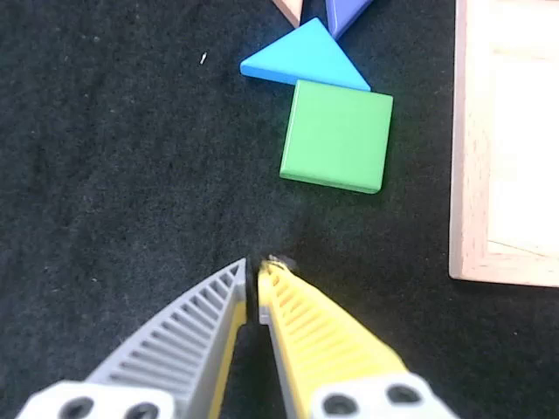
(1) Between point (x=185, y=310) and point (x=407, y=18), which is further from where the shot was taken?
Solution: point (x=407, y=18)
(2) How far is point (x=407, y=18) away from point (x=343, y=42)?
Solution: 26 mm
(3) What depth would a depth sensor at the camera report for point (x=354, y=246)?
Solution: 140 mm
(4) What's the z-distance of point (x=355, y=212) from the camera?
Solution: 141 mm
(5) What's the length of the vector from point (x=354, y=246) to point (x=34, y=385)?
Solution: 118 mm
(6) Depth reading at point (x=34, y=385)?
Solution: 133 mm
